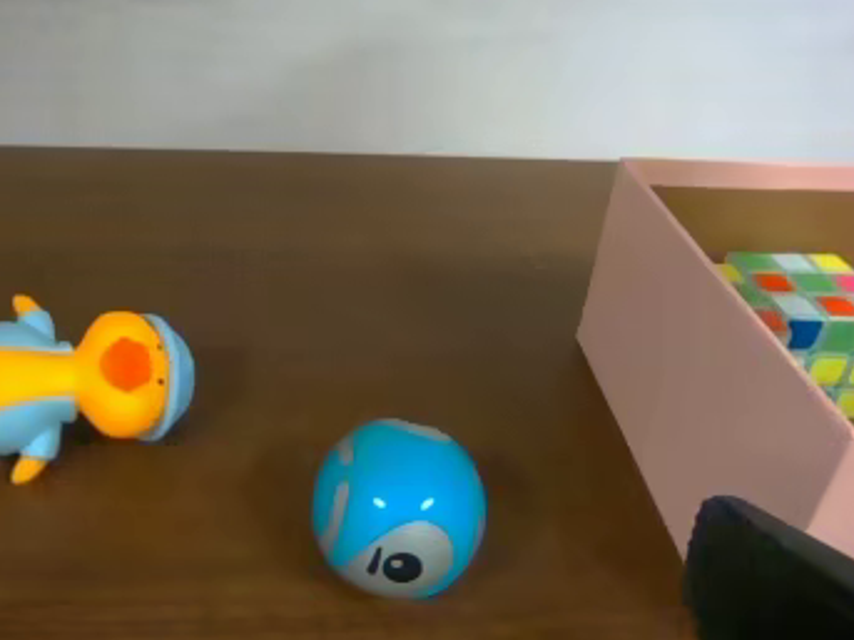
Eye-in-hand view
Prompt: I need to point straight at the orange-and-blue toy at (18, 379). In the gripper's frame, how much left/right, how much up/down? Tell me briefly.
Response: Move the gripper 0.113 m left and 0.107 m down.

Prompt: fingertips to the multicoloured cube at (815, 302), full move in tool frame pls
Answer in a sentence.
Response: Move the gripper 0.219 m right, 0.099 m down and 0.236 m forward.

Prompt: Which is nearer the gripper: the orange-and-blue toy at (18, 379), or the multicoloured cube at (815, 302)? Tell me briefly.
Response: My pick is the orange-and-blue toy.

